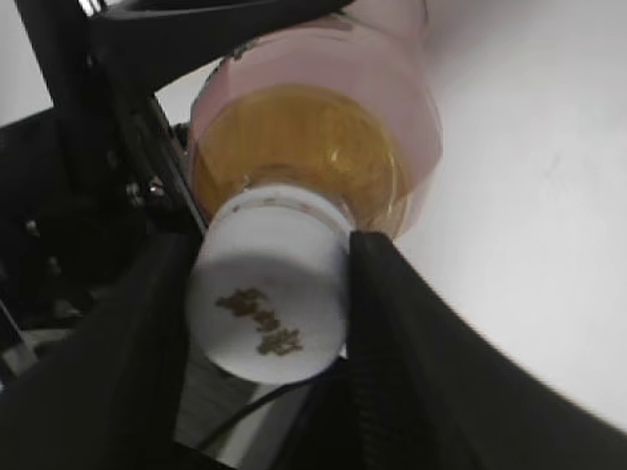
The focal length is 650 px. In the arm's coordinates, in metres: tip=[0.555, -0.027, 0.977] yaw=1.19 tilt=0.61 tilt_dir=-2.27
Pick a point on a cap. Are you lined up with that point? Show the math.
Cap: at (266, 301)
Going straight down, the gripper lands at: (271, 283)
Error right in the image ≈ 0.002 m
Error up in the image ≈ -0.001 m
Image right, in the arm's axes = (cos(yaw), sin(yaw)) = (cos(1.19), sin(1.19)) = (0.372, 0.928)
Image up, in the arm's axes = (-sin(yaw), cos(yaw)) = (-0.928, 0.372)
Move = error right · image right + error up · image up = 0.002 · (0.372, 0.928) + (-0.001) · (-0.928, 0.372) = (0.002, 0.001) m
Goal = tip + move = (0.555, -0.027) + (0.002, 0.001) = (0.557, -0.026) m
Distance to move = √(0.002² + 0.001²) = 0.002 m
Lined up (within 0.02 m)? 0.002 < 0.02, so yes
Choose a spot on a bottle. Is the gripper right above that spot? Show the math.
Bottle: at (313, 149)
Going straight down, the gripper lands at: (271, 283)
Error right in the image ≈ -0.009 m (measured parallel to the ground, though from here the point appears right of the landing spot)
Error up in the image ≈ 0.017 m
Image right, in the arm's axes = (cos(yaw), sin(yaw)) = (cos(1.19), sin(1.19)) = (0.372, 0.928)
Image up, in the arm's axes = (-sin(yaw), cos(yaw)) = (-0.928, 0.372)
Move = error right · image right + error up · image up = -0.009 · (0.372, 0.928) + 0.017 · (-0.928, 0.372) = (-0.019, -0.002) m
Goal = tip + move = (0.555, -0.027) + (-0.019, -0.002) = (0.536, -0.029) m
Distance to move = √((-0.019)² + (-0.002)²) = 0.019 m
Lined up (within 0.02 m)? 0.019 < 0.02, so yes
